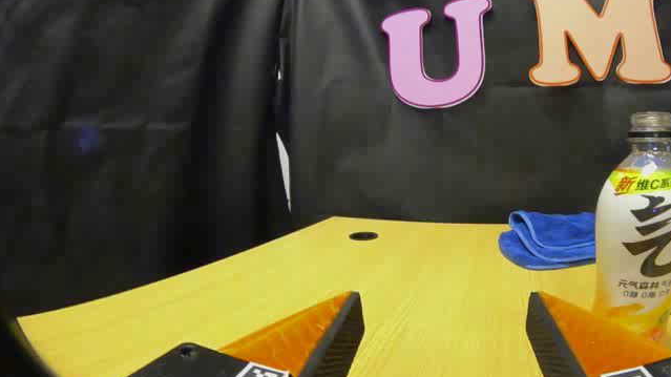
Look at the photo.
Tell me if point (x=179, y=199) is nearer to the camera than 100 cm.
yes

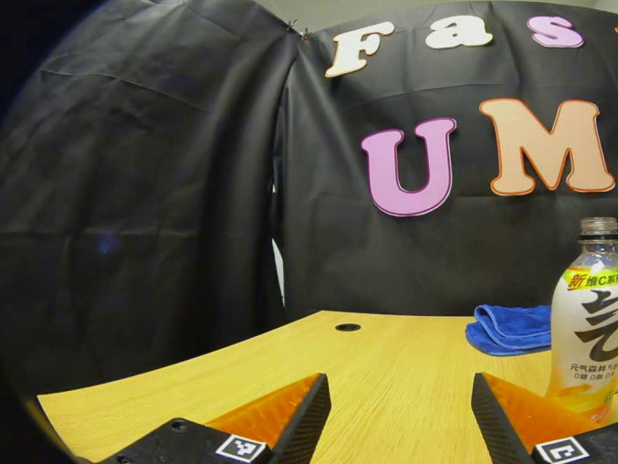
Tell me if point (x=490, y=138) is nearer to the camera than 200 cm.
yes

